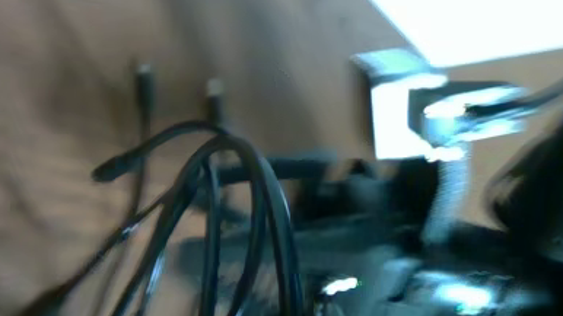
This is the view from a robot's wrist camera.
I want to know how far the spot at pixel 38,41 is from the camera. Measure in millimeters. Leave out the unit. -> 263
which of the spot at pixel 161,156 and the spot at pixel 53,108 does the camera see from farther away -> spot at pixel 161,156
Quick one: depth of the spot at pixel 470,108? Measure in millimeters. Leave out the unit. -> 186
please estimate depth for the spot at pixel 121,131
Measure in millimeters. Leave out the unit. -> 306
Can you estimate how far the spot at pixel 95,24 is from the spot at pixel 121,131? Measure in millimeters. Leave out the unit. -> 68
